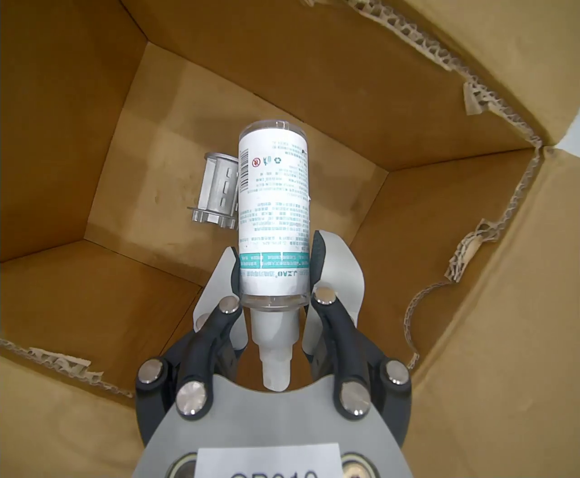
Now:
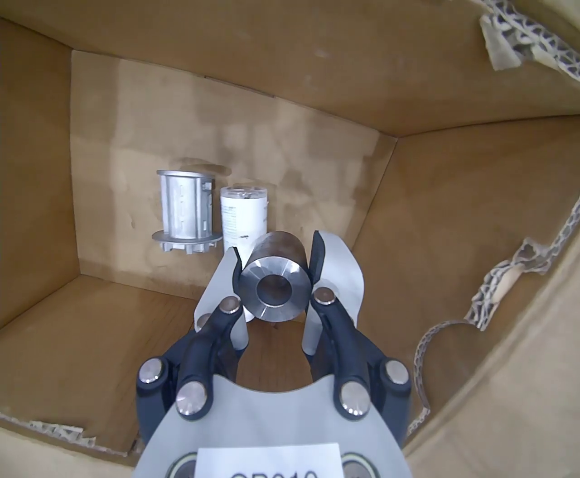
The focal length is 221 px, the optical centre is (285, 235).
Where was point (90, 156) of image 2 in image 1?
[136, 131]
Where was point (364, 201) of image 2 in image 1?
[358, 215]
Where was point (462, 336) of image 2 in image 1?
[442, 293]
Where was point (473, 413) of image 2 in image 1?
[454, 351]
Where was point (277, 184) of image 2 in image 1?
hidden
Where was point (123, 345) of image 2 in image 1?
[126, 307]
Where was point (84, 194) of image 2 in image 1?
[117, 162]
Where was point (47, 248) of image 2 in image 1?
[67, 202]
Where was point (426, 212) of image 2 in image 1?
[411, 217]
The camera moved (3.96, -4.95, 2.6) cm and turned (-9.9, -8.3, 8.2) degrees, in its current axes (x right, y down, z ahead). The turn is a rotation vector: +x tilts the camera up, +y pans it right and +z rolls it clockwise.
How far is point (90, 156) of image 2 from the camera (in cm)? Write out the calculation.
Same point in image 1: (136, 131)
Lens distortion: too large to triangulate
Depth ≈ 18.5 cm
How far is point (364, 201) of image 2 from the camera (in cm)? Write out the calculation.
Same point in image 1: (358, 215)
Lens distortion: small
Without the rotation = (358, 215) rotated by (9.9, 8.3, -8.2) degrees = (392, 159)
Disparity in y = 159 − 201 = -42 px
Pixels from centre = 159 − 235 = -76 px
Depth = (focal length × move down − pixels from centre × move ahead) ÷ disparity = (221 × (-4.95) − (-76) × 2.6) ÷ (-42) = (-1093.95 − (-197.6)) ÷ (-42) = -896.35 ÷ (-42) = 21.3 cm
